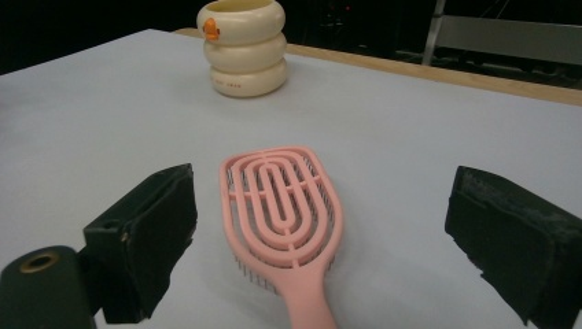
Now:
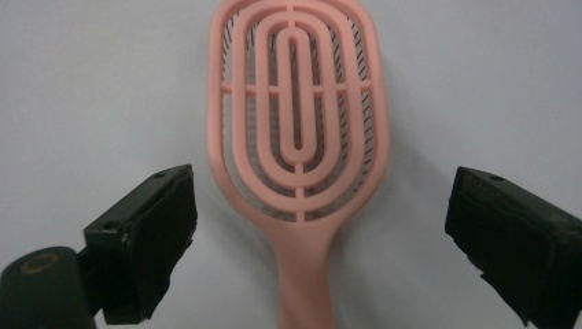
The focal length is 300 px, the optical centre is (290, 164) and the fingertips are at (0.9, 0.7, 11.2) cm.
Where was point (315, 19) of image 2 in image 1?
[281, 158]
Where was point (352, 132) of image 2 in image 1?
[316, 204]
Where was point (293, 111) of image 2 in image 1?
[276, 202]
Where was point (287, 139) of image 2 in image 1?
[275, 217]
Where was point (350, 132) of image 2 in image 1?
[315, 205]
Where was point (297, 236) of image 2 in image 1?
[296, 276]
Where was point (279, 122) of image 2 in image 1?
[268, 208]
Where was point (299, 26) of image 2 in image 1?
[272, 163]
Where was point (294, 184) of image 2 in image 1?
[286, 241]
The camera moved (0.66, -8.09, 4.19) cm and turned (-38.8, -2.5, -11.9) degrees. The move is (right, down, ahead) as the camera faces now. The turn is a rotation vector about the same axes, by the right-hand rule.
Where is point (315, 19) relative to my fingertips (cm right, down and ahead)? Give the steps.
In image 1: (281, 158)
Lens distortion: small
With the camera's turn undone = (281, 158) rotated by (38.8, 2.5, 11.9) degrees = (322, -86)
Disparity in y = -86 − 19 = -105 px
Pixels from centre = -86 − 164 = -250 px
Depth = (focal length × move down − pixels from centre × move ahead) ÷ disparity = (300 × (-8.09) − (-250) × 4.19) ÷ (-105) = (-2427 − (-1047.5)) ÷ (-105) = -1379.5 ÷ (-105) = 13.1 cm
Right of the camera = (x − centre x) × depth ÷ focal length = (315 − 290) × 13.1 ÷ 300 = 1.1 cm
Down from the camera = (y − centre y) × depth ÷ focal length = (19 − 164) × 13.1 ÷ 300 = -6.3 cm
Offset = (right, down, depth) − fingertips = (1.1, -6.3, 13.1) − (0.9, 0.7, 11.2) = (0.2, -7.0, 1.9) cm
Would closing now pinch that exact spot? no
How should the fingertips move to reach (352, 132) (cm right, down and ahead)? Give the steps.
In image 1: (316, 204)
Lens distortion: small
With the camera's turn undone = (316, 204) rotated by (38.8, 2.5, 11.9) degrees = (349, -9)
Disparity in y = -9 − 132 = -141 px
Pixels from centre = -9 − 164 = -173 px
Depth = (focal length × move down − pixels from centre × move ahead) ÷ disparity = (300 × (-8.09) − (-173) × 4.19) ÷ (-141) = (-2427 − (-724.87)) ÷ (-141) = -1702.13 ÷ (-141) = 12.1 cm
Right of the camera = (x − centre x) × depth ÷ focal length = (352 − 290) × 12.1 ÷ 300 = 2.5 cm
Down from the camera = (y − centre y) × depth ÷ focal length = (132 − 164) × 12.1 ÷ 300 = -1.3 cm
Offset = (right, down, depth) − fingertips = (2.5, -1.3, 12.1) − (0.9, 0.7, 11.2) = (1.6, -2.0, 0.9) cm
Would closing now pinch that exact spot? maybe
